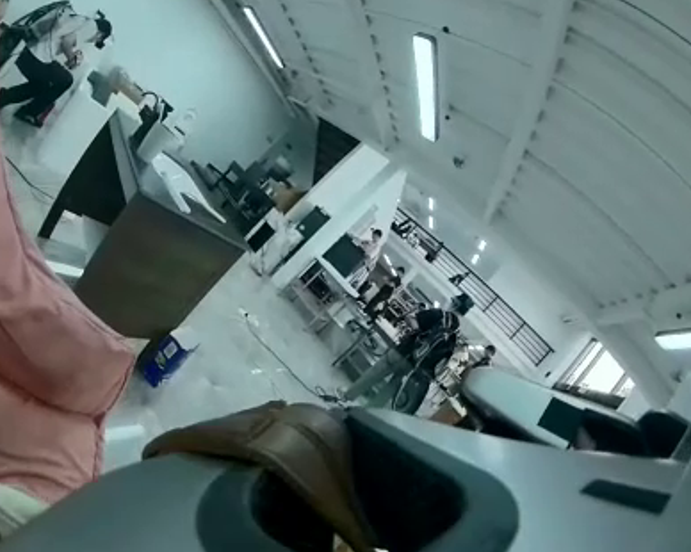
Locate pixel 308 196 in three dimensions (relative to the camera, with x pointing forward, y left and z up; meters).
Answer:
(4.229, 0.588, 1.287)

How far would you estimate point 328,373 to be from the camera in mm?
2732

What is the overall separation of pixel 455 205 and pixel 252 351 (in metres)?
2.970

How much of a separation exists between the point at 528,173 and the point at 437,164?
56.81 inches

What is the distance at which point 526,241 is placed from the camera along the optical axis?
302.4 centimetres

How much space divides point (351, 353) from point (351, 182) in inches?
102.37

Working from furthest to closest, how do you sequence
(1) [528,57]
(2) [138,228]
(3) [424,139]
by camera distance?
(3) [424,139]
(1) [528,57]
(2) [138,228]

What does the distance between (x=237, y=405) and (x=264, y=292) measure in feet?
6.332

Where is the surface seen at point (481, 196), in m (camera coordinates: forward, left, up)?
(3.206, -1.762, 1.030)

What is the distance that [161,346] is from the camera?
93.2 cm

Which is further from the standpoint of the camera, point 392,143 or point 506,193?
point 392,143

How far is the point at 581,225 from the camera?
6.875ft

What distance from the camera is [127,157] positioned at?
2.083 ft

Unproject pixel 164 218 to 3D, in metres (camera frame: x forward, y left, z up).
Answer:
(0.643, 0.493, 0.160)

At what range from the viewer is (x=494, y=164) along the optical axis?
2.561 metres

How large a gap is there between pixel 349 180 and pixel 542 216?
9.045 feet

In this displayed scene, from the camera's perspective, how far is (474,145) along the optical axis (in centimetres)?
257.5

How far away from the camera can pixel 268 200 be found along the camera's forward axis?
3974mm

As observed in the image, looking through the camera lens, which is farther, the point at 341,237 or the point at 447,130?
the point at 341,237

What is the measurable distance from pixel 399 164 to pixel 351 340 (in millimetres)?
2571

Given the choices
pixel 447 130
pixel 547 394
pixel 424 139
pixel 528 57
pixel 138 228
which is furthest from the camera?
pixel 424 139

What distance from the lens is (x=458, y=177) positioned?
10.837 ft

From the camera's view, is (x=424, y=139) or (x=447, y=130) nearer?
(x=447, y=130)
